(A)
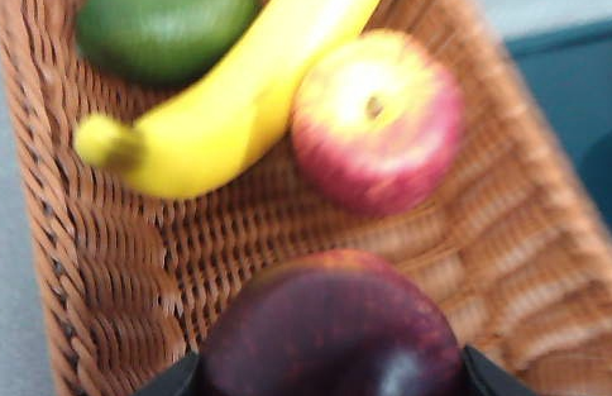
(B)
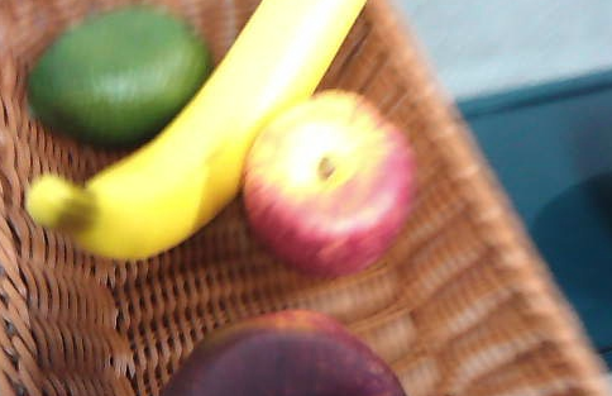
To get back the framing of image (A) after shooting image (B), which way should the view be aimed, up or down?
Down.
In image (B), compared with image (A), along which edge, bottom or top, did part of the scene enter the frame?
Top.
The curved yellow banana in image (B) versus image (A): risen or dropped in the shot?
Dropped.
